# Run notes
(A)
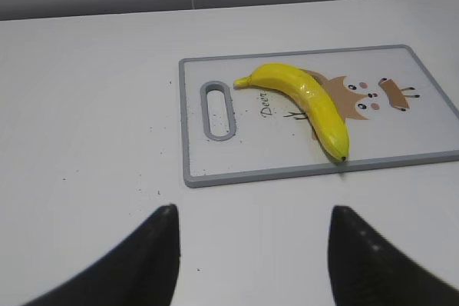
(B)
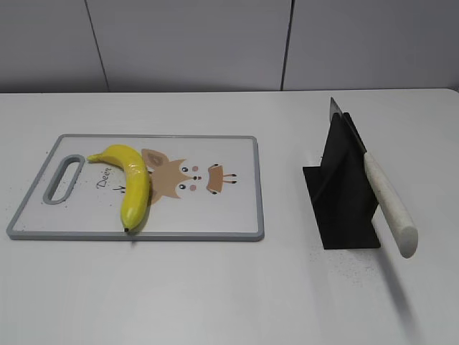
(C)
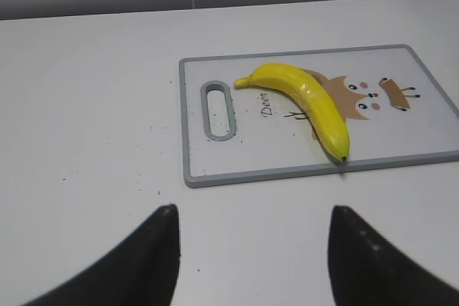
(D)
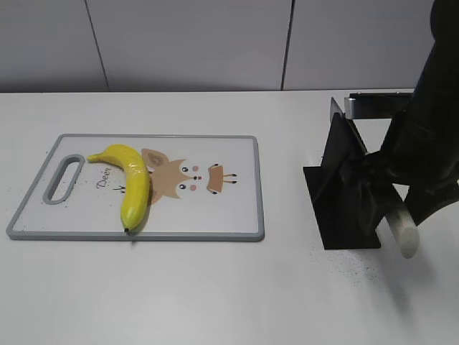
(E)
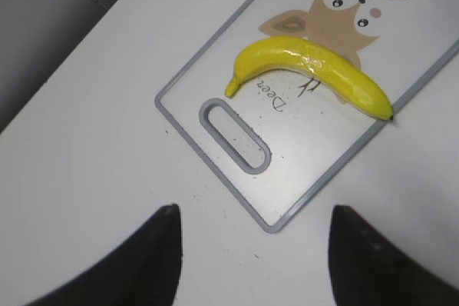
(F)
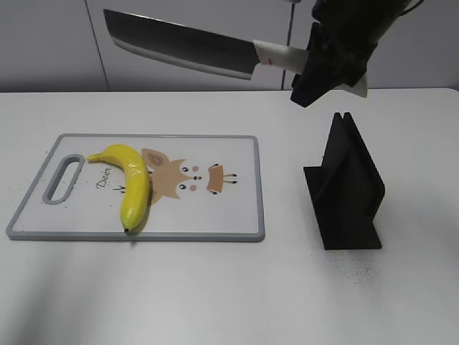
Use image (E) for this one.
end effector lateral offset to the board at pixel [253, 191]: 0.2 in right
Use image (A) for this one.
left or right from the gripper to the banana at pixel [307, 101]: right
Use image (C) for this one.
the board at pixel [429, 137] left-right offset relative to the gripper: 8.6 in right
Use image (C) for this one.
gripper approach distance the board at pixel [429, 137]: 12.9 in
